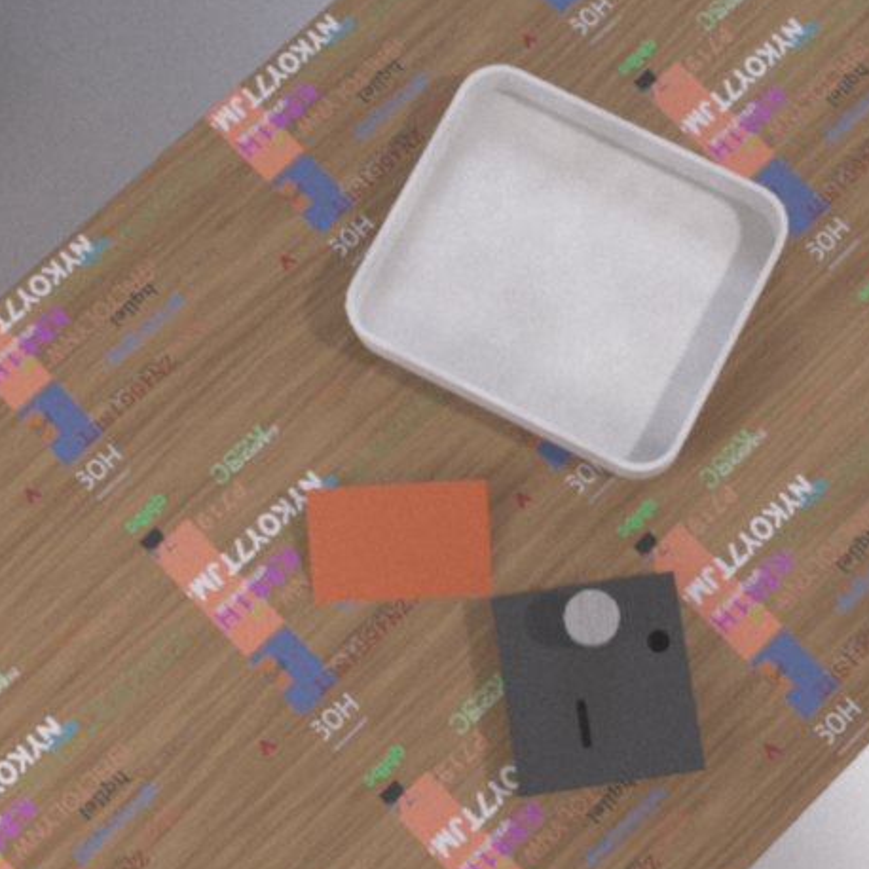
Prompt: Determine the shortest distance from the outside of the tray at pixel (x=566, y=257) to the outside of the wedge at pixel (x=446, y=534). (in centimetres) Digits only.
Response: 5.2

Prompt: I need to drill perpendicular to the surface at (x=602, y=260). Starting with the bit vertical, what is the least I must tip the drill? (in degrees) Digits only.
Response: 0

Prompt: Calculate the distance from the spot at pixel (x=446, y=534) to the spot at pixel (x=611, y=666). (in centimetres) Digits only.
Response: 15.7

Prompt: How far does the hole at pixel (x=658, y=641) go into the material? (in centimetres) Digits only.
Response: 1.7

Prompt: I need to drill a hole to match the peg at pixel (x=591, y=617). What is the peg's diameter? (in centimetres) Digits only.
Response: 3.9

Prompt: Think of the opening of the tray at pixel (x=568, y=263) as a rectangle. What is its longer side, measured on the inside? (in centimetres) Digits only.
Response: 26.4

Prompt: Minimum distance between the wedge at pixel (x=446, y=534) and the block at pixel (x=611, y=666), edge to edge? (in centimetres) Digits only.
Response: 0.5

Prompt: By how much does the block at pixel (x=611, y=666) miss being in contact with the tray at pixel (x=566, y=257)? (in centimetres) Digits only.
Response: 7.4

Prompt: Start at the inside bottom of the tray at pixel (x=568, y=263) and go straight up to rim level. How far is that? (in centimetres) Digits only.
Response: 3.3

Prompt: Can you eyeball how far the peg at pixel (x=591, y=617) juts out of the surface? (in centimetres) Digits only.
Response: 3.2

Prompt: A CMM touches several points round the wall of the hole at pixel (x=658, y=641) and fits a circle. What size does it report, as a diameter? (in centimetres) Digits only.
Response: 1.7

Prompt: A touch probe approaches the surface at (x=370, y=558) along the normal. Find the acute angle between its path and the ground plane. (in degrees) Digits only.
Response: 73

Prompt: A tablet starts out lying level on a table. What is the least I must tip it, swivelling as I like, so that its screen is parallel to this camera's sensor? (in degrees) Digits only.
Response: 13

